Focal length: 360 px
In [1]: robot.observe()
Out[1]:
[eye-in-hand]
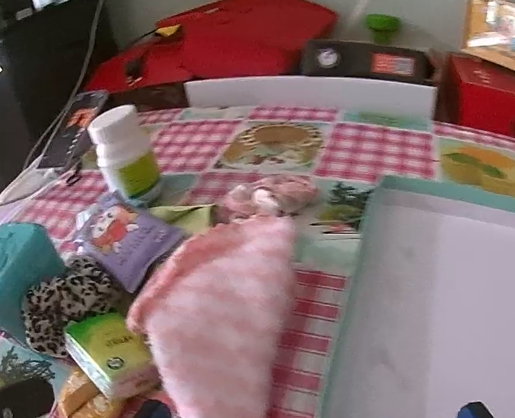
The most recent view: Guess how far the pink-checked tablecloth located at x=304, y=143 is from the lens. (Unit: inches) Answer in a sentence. The range from the camera to the pink-checked tablecloth located at x=304, y=143 is 16.9 inches.
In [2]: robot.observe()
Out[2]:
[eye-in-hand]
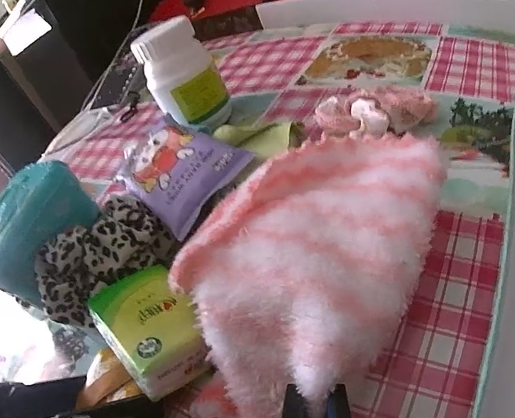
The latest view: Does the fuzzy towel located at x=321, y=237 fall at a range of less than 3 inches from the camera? No
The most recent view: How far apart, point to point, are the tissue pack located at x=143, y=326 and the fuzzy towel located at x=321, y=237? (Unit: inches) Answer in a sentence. The actual distance between the tissue pack located at x=143, y=326 and the fuzzy towel located at x=321, y=237 is close to 3.3 inches.
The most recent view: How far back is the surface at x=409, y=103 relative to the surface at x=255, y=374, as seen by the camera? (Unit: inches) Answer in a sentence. Taking the surface at x=255, y=374 as the reference, the surface at x=409, y=103 is farther away by 3.6 inches.
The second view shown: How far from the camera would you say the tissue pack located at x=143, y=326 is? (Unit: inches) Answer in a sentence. The tissue pack located at x=143, y=326 has a depth from the camera of 5.8 inches.
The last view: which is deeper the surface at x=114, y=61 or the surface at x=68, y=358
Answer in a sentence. Between the surface at x=68, y=358 and the surface at x=114, y=61, the one that lies farther from the camera is the surface at x=114, y=61.
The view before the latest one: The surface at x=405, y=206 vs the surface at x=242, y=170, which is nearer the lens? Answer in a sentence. Comparing how far the surface at x=405, y=206 and the surface at x=242, y=170 are from the camera, the nearer is the surface at x=405, y=206.
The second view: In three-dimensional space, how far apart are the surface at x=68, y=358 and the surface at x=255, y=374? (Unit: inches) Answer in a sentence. The actual distance between the surface at x=68, y=358 and the surface at x=255, y=374 is close to 6.3 inches.
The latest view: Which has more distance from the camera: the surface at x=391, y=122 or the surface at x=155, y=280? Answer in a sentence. Of the two, the surface at x=155, y=280 and the surface at x=391, y=122, the farther is the surface at x=391, y=122.
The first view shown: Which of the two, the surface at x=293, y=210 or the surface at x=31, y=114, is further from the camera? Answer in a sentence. Between the surface at x=293, y=210 and the surface at x=31, y=114, the more distant from the lens is the surface at x=31, y=114.
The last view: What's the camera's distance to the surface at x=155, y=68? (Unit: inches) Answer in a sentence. From where the picture was taken, the surface at x=155, y=68 is about 10.8 inches away.
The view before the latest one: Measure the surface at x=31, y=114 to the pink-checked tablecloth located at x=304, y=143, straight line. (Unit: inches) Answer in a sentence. The surface at x=31, y=114 and the pink-checked tablecloth located at x=304, y=143 are 25.3 inches apart.
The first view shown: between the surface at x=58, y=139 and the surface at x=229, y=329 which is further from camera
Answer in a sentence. Of the surface at x=58, y=139 and the surface at x=229, y=329, the camera is farther from the surface at x=58, y=139.
